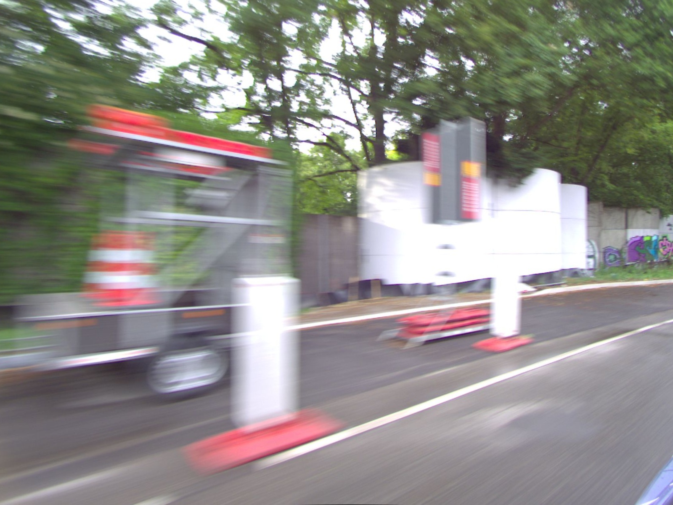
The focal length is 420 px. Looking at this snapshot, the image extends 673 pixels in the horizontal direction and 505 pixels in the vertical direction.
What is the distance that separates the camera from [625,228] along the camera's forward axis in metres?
27.6

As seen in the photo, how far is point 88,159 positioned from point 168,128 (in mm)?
1557

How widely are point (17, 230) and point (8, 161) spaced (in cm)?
137

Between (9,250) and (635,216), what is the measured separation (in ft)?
107

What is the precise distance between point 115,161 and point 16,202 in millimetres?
4702

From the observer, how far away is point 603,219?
24584 millimetres

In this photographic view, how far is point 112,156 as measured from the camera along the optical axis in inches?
190

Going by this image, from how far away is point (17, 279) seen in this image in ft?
28.5

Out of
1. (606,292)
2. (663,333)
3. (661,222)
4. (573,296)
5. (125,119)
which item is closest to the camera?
(125,119)

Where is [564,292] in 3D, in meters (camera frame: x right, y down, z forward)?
(7.34, 1.22, 13.14)

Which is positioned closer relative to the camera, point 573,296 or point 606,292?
point 573,296

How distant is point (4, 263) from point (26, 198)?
1302 millimetres

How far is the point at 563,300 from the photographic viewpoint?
11.1 metres

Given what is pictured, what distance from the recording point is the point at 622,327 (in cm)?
756

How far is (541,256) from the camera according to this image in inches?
605

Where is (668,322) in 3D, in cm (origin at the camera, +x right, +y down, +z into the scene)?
(665, 134, 812)

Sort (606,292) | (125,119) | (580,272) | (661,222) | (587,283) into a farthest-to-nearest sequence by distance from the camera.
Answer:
(661,222) → (580,272) → (587,283) → (606,292) → (125,119)

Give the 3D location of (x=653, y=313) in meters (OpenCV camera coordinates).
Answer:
(7.15, 1.32, 9.15)

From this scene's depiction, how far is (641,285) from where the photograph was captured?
15.7m

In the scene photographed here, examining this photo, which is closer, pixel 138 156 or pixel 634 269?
pixel 138 156

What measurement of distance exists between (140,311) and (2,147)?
5365 millimetres

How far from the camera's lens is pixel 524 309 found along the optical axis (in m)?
9.78

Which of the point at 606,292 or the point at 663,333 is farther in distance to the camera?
the point at 606,292
